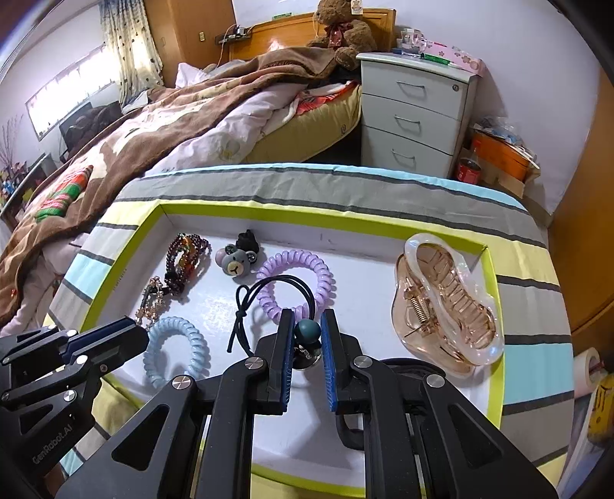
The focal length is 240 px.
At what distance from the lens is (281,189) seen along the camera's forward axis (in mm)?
227

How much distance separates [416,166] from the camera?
79.0cm

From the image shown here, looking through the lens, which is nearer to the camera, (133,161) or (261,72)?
(133,161)

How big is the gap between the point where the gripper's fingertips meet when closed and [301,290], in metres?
0.02

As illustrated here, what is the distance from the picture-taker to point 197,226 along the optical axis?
196 millimetres

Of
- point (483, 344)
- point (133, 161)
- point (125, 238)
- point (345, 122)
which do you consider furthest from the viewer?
point (345, 122)

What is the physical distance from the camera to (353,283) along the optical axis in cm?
15.6

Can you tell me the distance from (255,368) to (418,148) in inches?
35.42

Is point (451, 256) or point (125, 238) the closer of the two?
point (451, 256)

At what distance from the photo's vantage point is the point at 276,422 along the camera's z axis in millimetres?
108

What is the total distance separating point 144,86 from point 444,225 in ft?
9.16

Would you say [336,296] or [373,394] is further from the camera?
[336,296]

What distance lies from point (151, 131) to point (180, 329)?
845mm

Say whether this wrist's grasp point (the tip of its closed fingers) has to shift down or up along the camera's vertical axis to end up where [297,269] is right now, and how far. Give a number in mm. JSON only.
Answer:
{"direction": "up", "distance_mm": 28}

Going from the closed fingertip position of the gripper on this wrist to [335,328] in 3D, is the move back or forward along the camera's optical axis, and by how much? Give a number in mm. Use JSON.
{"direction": "back", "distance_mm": 31}

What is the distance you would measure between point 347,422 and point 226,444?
0.09 m

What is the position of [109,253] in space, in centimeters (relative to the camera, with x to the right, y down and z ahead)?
(-22.9, -0.5, 20.7)

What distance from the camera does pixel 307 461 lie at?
0.303 feet

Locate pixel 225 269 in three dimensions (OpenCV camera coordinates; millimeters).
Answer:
(-56, 8, 159)

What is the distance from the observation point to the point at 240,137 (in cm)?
51.3

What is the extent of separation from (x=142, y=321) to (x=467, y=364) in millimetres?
225

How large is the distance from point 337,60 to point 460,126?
0.53m

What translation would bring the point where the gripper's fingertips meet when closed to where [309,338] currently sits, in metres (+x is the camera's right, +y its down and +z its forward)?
(0.001, 0.002, -0.021)

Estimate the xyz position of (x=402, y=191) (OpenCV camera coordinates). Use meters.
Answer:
(0.095, -0.065, 0.209)

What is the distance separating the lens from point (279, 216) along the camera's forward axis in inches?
6.52

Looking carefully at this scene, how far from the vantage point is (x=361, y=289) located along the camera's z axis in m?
0.15

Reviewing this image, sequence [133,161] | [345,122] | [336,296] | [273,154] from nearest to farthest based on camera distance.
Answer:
[336,296] → [133,161] → [273,154] → [345,122]
